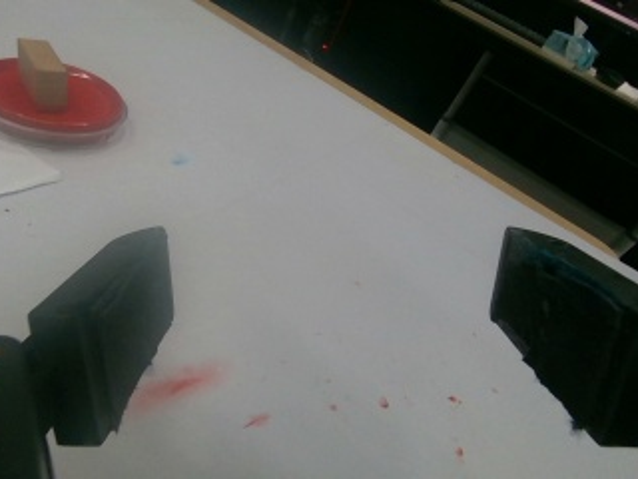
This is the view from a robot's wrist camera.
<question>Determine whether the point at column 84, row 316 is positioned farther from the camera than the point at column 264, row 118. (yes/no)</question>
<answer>no</answer>
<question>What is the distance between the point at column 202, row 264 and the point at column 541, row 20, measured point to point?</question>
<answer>1570 millimetres</answer>
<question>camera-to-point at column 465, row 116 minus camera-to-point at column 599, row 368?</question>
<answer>1574 millimetres</answer>
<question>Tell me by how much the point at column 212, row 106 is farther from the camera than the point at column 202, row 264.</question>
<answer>127 millimetres</answer>
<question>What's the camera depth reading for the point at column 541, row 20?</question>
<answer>1391 millimetres</answer>
